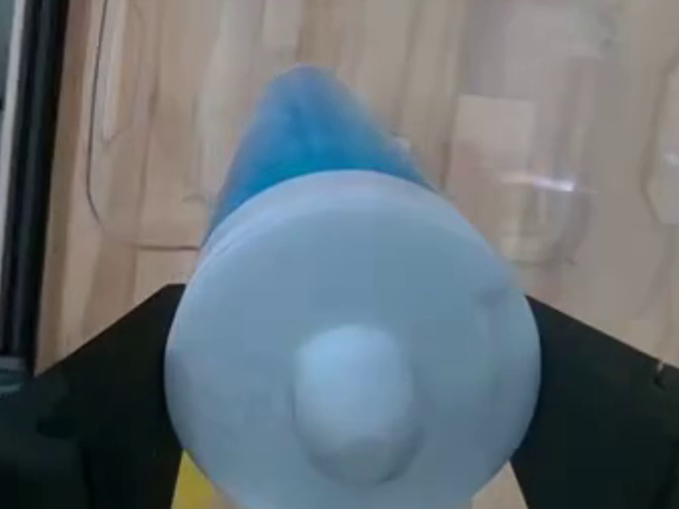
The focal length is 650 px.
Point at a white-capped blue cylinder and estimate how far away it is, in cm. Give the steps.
Location: (353, 351)
Endpoints: (194, 460), (454, 210)
Apparent size = sqrt((454 - 194)^2 + (460 - 210)^2) = 361 px
Actual size ≈ 4.4 cm
Depth = focal length * actual size / apparent size = 650 * 4.4 / 361 = 7.9 cm
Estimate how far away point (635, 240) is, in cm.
34.4
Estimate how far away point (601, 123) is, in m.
0.345
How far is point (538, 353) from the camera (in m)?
0.082
